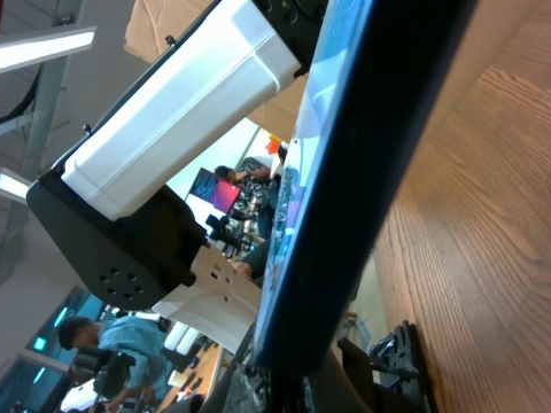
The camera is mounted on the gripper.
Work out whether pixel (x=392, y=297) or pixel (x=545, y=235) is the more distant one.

pixel (x=392, y=297)

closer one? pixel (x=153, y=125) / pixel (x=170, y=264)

pixel (x=153, y=125)

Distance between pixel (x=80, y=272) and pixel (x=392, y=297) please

approx. 0.50 metres

